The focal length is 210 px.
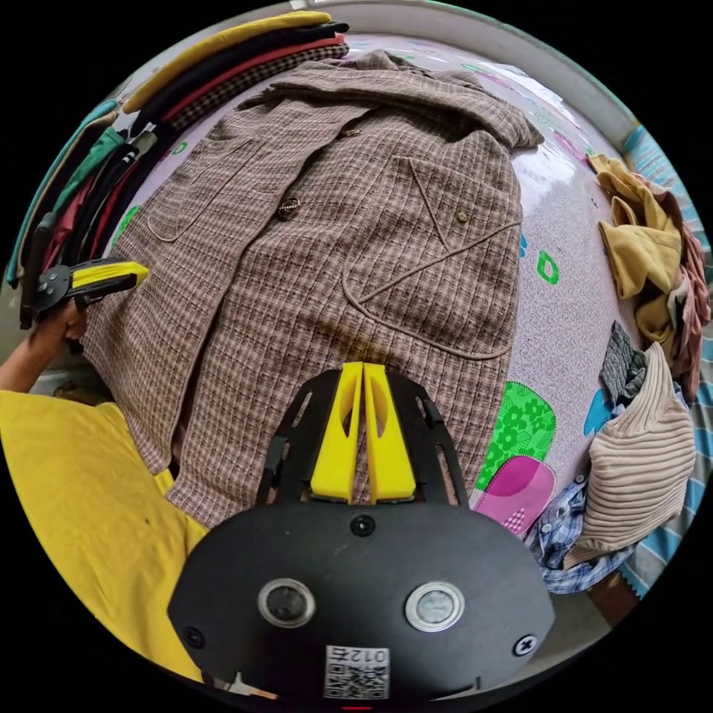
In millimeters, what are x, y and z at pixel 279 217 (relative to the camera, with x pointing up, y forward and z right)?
(154, 179, -82)

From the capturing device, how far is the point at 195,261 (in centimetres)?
17.7

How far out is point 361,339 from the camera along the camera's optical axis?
0.526 feet

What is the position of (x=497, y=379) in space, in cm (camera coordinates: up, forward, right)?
(-1.4, 15.7, 12.1)

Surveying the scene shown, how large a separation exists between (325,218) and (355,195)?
38 millimetres

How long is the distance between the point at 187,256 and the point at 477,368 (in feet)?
1.079

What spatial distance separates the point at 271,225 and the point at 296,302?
0.102 metres

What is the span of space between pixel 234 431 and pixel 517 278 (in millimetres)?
303

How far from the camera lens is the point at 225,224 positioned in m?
0.174

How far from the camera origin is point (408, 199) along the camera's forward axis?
0.162 meters

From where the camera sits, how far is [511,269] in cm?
14.9

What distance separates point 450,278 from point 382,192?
0.108m

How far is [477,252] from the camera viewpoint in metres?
0.159

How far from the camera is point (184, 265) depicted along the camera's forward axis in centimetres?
17.7

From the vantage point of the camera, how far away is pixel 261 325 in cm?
17.1

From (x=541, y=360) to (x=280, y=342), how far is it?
0.895 feet

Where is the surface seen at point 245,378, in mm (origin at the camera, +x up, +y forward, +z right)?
(-14, 172, -101)

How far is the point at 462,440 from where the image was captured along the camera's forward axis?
15.8 centimetres
